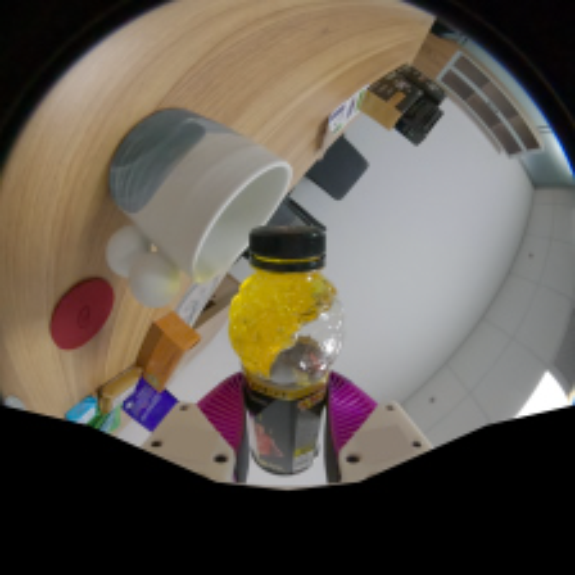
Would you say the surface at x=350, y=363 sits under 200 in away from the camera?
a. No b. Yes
b
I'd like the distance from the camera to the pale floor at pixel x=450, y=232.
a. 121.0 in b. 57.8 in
b
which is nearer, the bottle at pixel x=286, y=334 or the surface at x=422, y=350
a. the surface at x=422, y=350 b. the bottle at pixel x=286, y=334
b
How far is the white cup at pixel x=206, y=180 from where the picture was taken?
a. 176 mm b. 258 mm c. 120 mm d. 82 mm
d
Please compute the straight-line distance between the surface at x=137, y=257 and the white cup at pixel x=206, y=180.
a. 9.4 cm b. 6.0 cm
b
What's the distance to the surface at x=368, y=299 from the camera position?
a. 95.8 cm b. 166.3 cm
b
